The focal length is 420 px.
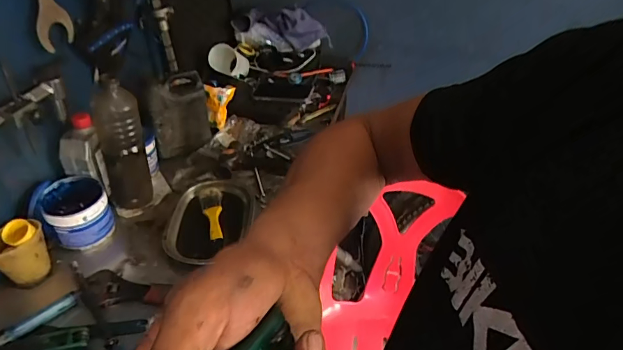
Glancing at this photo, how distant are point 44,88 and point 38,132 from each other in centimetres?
8.2

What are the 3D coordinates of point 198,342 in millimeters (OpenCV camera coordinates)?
(-49, 73, 183)

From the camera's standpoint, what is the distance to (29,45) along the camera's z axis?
0.68m

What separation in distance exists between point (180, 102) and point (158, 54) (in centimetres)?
18.1

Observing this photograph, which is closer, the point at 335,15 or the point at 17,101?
the point at 17,101

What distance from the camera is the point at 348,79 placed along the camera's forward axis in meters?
1.27

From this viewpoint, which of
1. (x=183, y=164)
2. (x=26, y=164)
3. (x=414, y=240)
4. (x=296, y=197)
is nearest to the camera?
(x=296, y=197)

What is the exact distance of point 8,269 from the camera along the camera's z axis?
0.66 m

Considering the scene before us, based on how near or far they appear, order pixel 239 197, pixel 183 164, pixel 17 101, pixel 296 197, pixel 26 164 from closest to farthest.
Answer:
pixel 296 197 → pixel 17 101 → pixel 26 164 → pixel 239 197 → pixel 183 164

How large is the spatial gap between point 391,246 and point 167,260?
1.977 ft

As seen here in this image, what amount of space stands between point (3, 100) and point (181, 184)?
0.35 metres

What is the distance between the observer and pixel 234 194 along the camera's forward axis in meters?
0.86

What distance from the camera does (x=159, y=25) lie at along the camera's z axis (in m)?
0.94

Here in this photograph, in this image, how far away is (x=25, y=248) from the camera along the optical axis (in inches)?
25.92

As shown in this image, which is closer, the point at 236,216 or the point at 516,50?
the point at 236,216

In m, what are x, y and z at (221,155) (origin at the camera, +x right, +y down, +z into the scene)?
(-0.197, -0.043, 0.923)

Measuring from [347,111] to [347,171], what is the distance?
87.0 centimetres

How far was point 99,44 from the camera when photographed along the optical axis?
774mm

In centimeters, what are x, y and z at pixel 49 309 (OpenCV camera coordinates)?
(-40.2, 20.6, 64.8)

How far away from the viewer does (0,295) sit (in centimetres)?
67.8

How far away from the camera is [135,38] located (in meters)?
0.88

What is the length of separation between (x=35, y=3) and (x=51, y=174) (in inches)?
11.20
